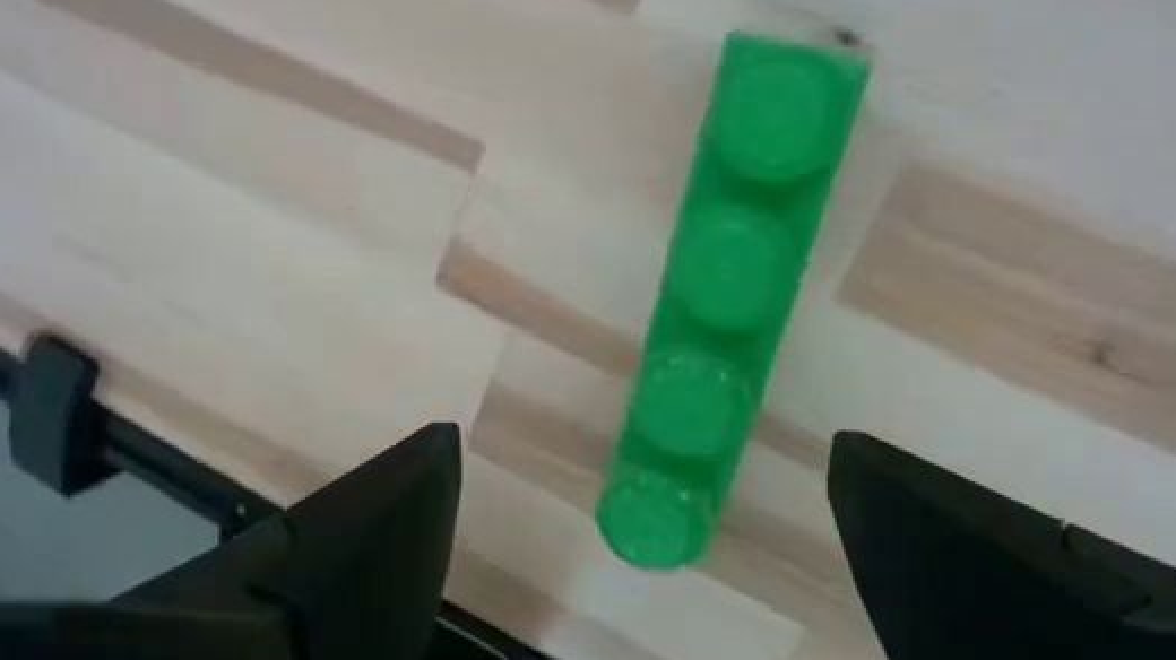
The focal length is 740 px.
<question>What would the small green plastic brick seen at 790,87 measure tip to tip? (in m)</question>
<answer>0.119 metres</answer>
